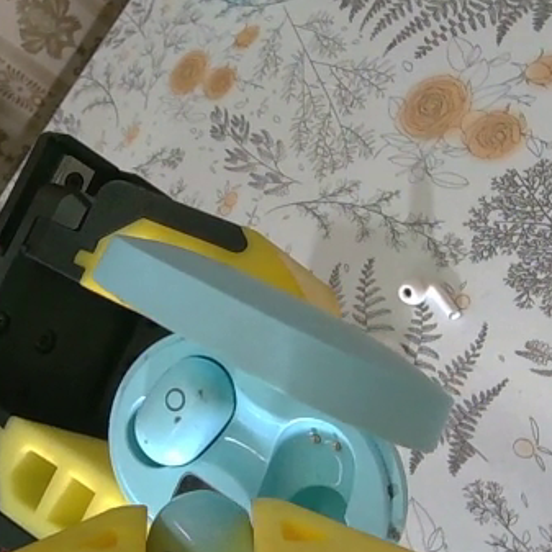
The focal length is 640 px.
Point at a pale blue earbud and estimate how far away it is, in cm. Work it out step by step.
Pixel: (190, 405)
Edges: (156, 384), (213, 441)
Apparent size = √((213 − 156)² + (441 − 384)²) = 81 px
True size ≈ 1.5 cm
Depth = focal length × true size / apparent size = 640 × 1.5 / 81 = 11.9 cm
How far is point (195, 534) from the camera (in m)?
0.083
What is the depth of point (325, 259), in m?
0.371
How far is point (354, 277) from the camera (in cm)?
35.4
